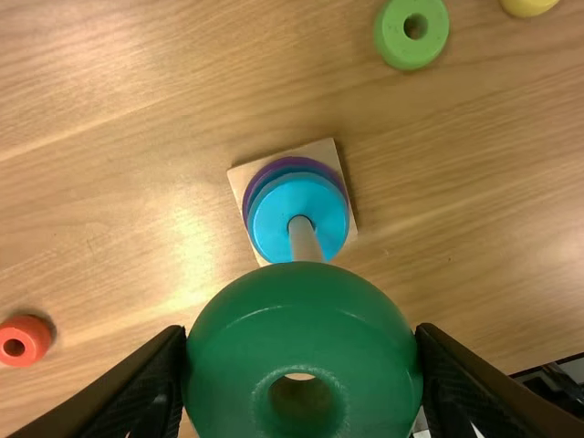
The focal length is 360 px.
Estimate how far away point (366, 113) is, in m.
0.281
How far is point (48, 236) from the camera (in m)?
0.294
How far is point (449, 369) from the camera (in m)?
0.065
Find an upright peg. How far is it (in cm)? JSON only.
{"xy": [302, 239], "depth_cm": 18.5}
